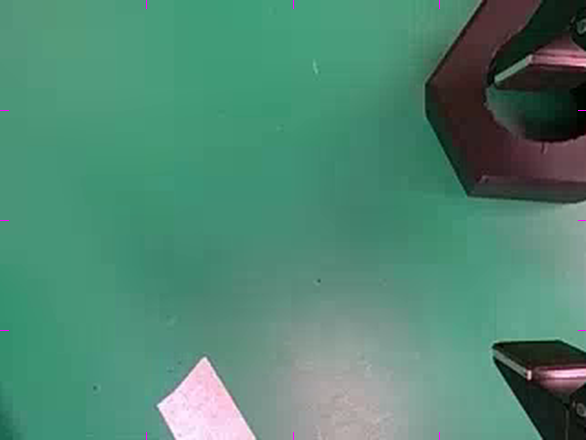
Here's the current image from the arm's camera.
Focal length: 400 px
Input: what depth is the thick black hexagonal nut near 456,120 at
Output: Its depth is about 164 mm.
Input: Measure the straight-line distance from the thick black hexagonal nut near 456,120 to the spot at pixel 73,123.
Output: 267 mm or so.
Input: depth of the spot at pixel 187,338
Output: Looks like 255 mm.
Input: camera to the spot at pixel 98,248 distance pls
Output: It's about 281 mm away.
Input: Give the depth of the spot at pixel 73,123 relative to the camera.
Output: Its depth is about 296 mm.
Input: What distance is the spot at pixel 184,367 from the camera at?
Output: About 255 mm from the camera.
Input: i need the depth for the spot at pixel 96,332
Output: Maybe 277 mm.
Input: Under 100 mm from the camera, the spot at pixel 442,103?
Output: no
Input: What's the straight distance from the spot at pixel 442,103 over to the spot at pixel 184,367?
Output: Around 215 mm, point to point.
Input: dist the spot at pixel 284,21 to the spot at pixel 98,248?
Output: Roughly 198 mm.
